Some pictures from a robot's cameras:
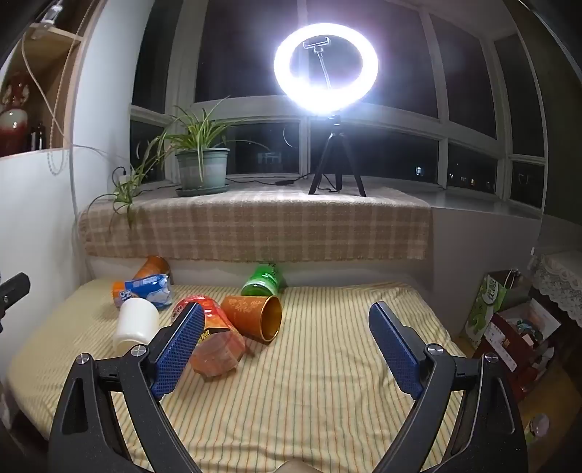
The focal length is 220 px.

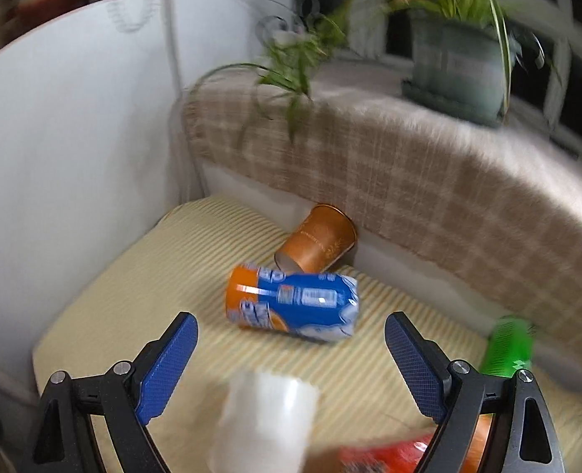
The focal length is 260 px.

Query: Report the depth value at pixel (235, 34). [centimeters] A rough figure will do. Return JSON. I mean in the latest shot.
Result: {"result_cm": 37}
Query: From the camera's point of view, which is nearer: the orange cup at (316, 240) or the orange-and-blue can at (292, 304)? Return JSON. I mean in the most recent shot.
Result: {"result": "orange-and-blue can"}
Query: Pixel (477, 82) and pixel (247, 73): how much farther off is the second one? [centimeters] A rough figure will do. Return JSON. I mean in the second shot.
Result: {"result_cm": 17}
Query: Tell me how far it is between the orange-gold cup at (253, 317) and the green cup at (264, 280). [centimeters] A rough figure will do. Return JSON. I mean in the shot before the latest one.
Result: {"result_cm": 10}
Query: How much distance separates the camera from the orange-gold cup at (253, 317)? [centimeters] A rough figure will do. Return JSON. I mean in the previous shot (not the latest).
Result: {"result_cm": 31}
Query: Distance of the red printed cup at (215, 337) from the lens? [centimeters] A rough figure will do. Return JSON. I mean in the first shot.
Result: {"result_cm": 24}
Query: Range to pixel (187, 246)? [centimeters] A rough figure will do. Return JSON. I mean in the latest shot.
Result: {"result_cm": 36}
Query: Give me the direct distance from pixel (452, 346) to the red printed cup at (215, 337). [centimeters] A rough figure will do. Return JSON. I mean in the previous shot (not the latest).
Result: {"result_cm": 37}
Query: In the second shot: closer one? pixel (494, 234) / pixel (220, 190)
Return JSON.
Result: {"result": "pixel (494, 234)"}
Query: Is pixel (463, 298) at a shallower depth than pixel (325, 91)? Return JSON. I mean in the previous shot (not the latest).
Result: {"result": false}
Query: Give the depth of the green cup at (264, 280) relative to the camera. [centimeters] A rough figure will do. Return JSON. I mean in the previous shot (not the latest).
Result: {"result_cm": 40}
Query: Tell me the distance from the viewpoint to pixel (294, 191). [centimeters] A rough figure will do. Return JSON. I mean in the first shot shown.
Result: {"result_cm": 56}
